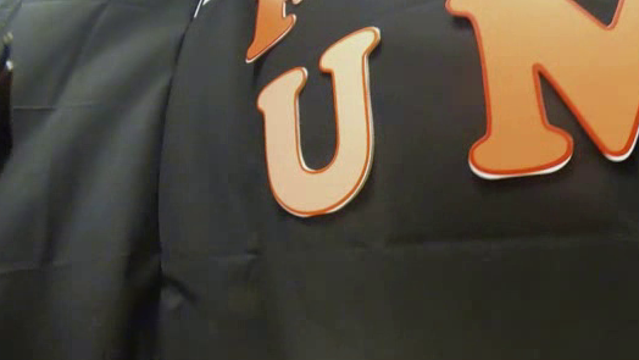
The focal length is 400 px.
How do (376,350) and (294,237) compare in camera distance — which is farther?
(294,237)

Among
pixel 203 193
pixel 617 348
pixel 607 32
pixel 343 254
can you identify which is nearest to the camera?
pixel 617 348

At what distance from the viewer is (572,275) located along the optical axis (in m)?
0.326

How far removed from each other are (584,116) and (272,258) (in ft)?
1.803

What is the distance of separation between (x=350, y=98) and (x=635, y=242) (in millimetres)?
435

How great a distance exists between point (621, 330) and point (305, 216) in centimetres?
48.5

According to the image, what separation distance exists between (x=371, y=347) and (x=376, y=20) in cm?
56.0

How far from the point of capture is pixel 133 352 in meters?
0.719

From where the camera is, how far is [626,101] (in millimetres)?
294

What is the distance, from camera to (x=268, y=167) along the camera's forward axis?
71.4 centimetres

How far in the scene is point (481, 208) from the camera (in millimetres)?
409

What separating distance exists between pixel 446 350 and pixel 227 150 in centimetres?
60.5

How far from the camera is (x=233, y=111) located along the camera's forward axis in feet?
2.694

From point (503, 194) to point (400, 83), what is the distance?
22.3 cm

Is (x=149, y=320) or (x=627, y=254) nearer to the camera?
(x=627, y=254)

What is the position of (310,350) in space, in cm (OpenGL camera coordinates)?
(-2.8, -31.8, -60.5)

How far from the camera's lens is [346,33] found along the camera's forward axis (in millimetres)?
609

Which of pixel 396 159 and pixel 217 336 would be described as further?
pixel 217 336

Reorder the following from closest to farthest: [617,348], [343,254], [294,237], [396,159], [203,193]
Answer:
[617,348]
[396,159]
[343,254]
[294,237]
[203,193]

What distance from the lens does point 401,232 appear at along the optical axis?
488 millimetres

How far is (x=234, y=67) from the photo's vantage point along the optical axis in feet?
2.813

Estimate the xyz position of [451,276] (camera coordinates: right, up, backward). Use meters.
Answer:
(0.156, -0.128, -0.431)

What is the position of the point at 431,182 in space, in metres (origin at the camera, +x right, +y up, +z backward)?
(0.133, -0.002, -0.461)
